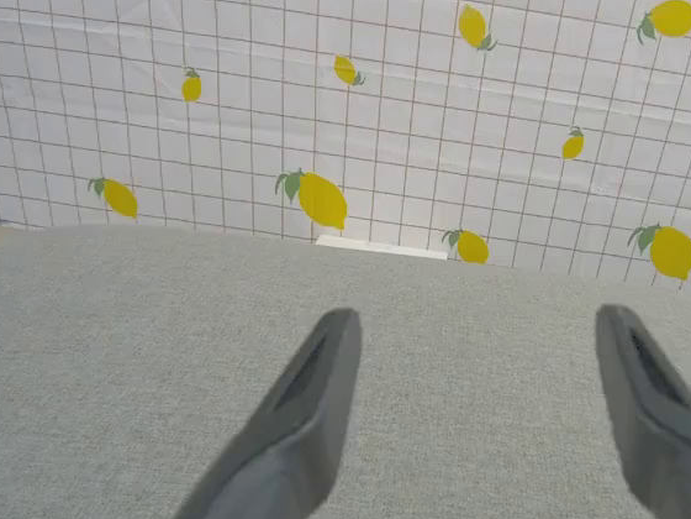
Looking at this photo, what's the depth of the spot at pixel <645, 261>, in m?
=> 0.945 m
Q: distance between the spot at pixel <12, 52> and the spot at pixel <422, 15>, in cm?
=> 63.5 cm
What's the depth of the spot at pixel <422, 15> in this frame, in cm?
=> 87.0 cm
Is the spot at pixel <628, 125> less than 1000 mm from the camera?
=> yes
